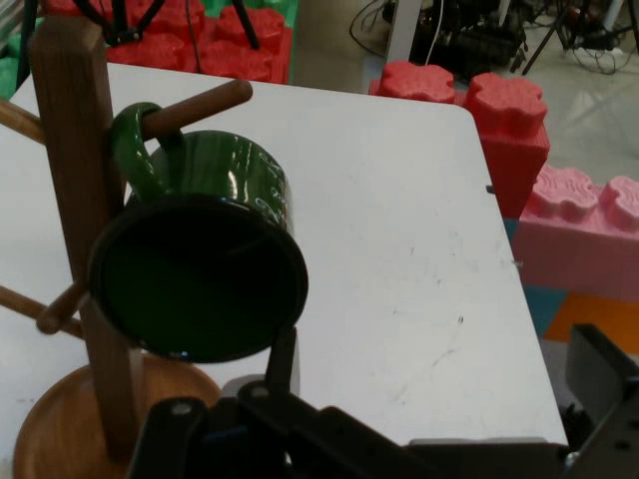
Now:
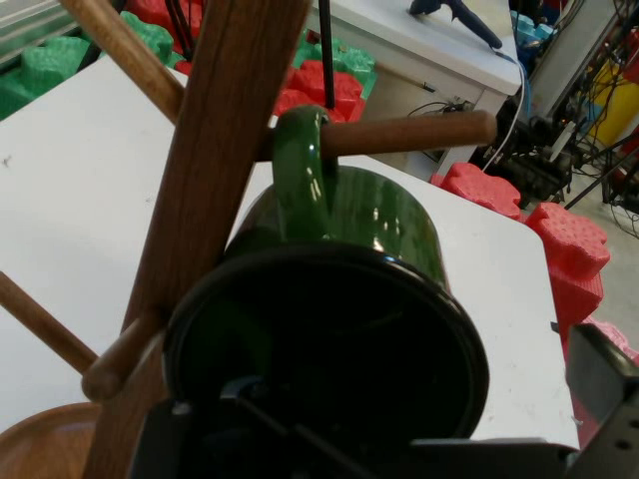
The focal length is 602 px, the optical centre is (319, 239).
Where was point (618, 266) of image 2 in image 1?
[589, 108]
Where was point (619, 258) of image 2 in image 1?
[590, 100]
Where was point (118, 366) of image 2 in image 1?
[57, 311]
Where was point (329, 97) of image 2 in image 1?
[252, 38]
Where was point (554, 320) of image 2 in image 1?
[489, 184]
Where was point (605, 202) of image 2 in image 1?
[566, 48]
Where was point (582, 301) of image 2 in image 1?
[532, 156]
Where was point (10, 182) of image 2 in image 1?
out of view
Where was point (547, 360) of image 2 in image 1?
[485, 220]
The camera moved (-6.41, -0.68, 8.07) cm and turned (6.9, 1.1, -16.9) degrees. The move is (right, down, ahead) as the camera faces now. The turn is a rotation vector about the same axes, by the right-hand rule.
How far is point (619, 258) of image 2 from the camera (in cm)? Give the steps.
Same point in image 1: (590, 100)
Lens distortion: small
Without the rotation = (590, 100) rotated by (-6.9, -1.1, 16.9) degrees = (591, 255)
Shift in x = 591 - 619 = -28 px
Pixels from centre = 591 - 319 = 272 px
Depth = (focal length × move right - pixels from centre × move ahead) / shift = (602 × (-6.41) - 272 × 8.07) / (-28) = (-3858.82 - 2195.04) / (-28) = -6053.86 / (-28) = 216.2 cm
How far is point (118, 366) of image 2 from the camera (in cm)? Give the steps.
Same point in image 1: (57, 311)
Lens distortion: small
Without the rotation = (57, 311) rotated by (-6.9, -1.1, 16.9) degrees = (19, 302)
Shift in x = 19 - 118 = -99 px
Pixels from centre = 19 - 319 = -300 px
Depth = (focal length × move right - pixels from centre × move ahead) / shift = (602 × (-6.41) - (-300) × 8.07) / (-99) = (-3858.82 - (-2421)) / (-99) = -1437.82 / (-99) = 14.5 cm
